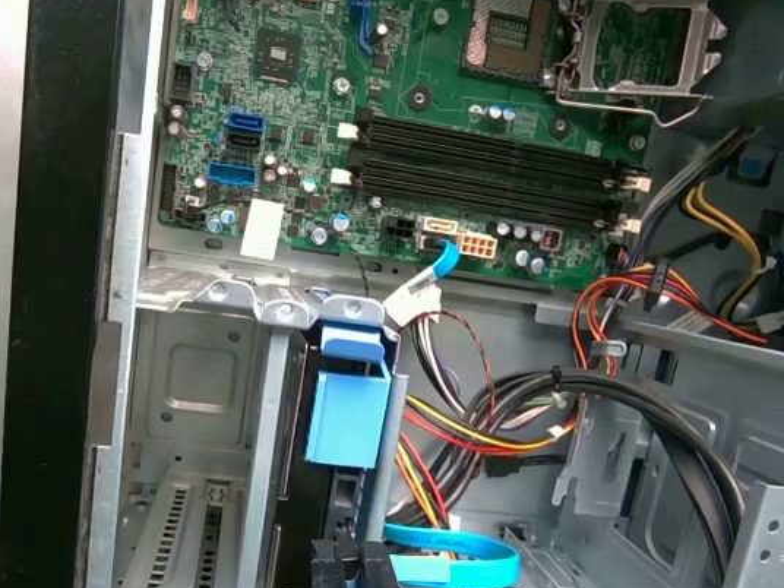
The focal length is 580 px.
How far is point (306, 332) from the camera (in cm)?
16.3
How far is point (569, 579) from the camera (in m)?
0.310
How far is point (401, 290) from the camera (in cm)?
25.2
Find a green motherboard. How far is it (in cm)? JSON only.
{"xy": [438, 66], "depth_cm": 28.7}
